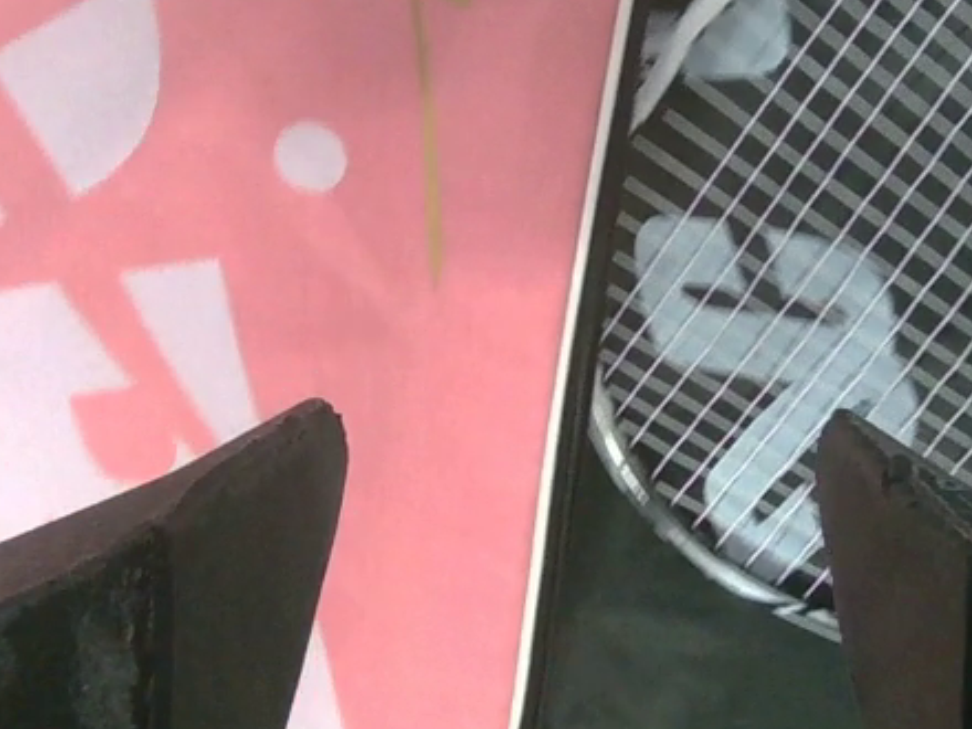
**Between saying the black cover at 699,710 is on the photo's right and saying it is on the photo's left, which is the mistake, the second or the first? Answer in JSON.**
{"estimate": "the second"}

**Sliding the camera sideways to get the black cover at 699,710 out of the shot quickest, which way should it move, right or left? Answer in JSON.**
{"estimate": "left"}

